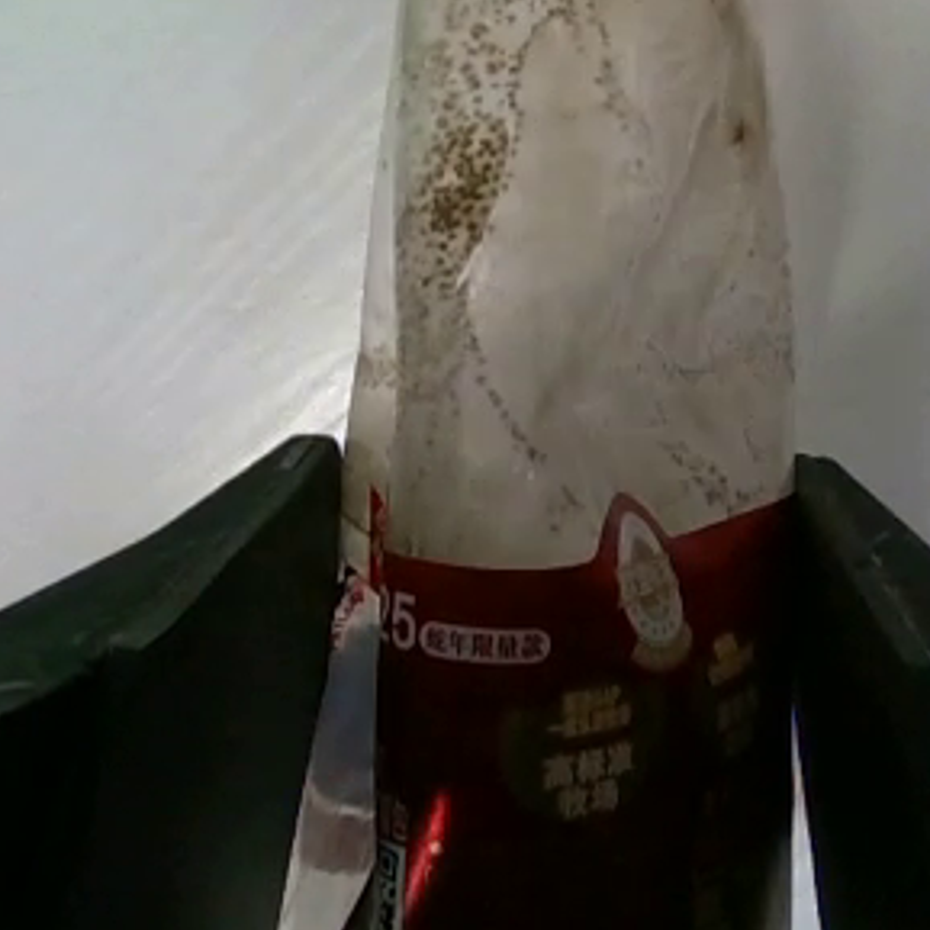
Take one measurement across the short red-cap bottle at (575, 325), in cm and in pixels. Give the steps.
Actual span ≈ 4.3 cm
Edges: (362, 323), (793, 328)
Apparent span = √((793 − 362)² + (328 − 323)²) = 431 px
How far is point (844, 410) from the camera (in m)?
0.17
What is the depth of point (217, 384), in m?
0.19
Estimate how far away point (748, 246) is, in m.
0.12
